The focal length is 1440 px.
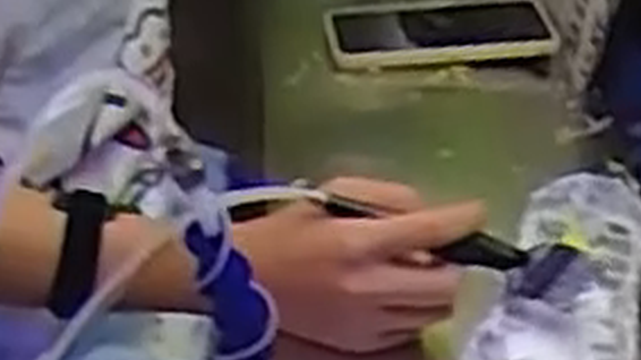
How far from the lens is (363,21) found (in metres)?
1.27

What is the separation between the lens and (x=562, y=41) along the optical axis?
3.754 feet

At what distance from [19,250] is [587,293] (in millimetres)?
328

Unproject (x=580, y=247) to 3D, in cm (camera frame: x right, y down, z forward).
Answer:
(14.4, 3.8, 79.8)

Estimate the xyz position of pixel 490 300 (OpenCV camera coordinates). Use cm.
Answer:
(9.2, 6.5, 78.1)

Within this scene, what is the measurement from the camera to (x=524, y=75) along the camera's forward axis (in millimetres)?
1123

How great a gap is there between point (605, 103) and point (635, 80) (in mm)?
29

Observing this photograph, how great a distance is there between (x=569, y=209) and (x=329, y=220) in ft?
0.61

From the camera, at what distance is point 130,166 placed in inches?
40.14

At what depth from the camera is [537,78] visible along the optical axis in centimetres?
112.7

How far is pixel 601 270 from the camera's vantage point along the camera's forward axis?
2.584 ft

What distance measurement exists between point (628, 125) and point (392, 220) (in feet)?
1.26

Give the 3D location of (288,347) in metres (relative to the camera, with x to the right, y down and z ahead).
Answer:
(-0.017, 0.092, 0.788)

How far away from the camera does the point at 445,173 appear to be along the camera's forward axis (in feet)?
3.29

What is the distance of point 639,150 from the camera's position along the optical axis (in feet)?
3.55

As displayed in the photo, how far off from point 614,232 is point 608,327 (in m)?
0.08

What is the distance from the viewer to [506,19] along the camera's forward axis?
1190 millimetres
